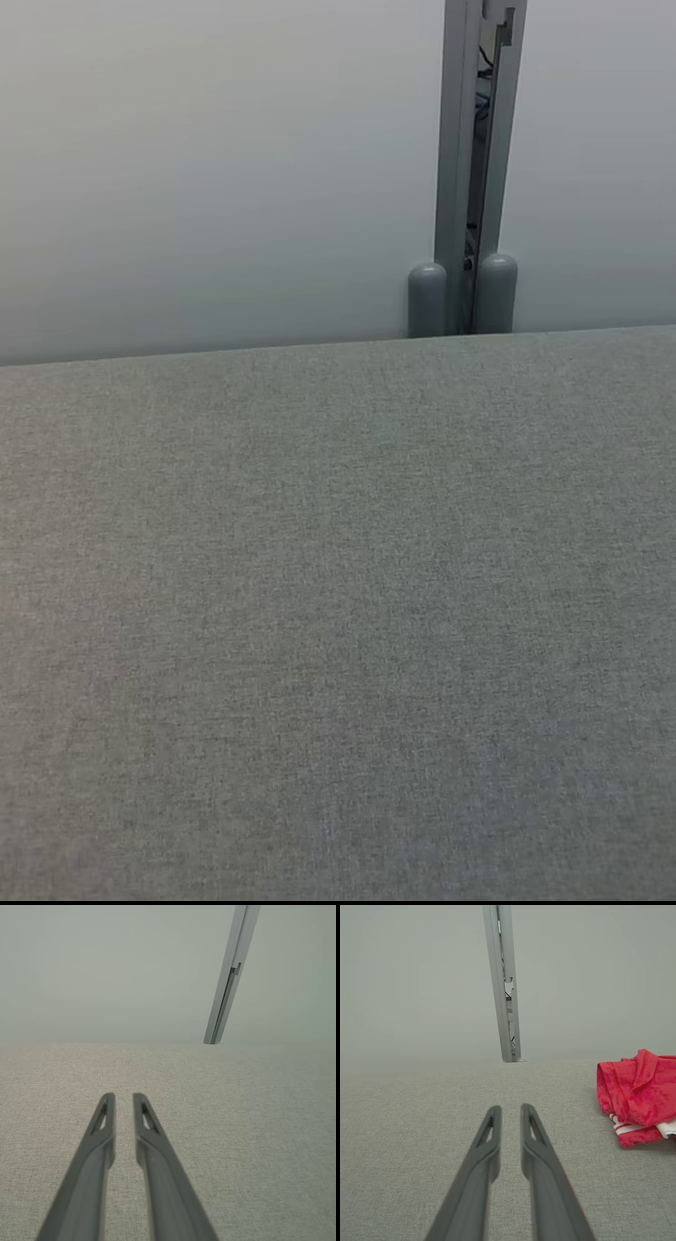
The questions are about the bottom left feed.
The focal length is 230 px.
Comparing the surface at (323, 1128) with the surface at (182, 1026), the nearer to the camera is the surface at (323, 1128).
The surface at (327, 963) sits 31.0 inches from the camera.
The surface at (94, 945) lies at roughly 24.4 inches from the camera.
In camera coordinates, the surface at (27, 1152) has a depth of 8.7 inches.
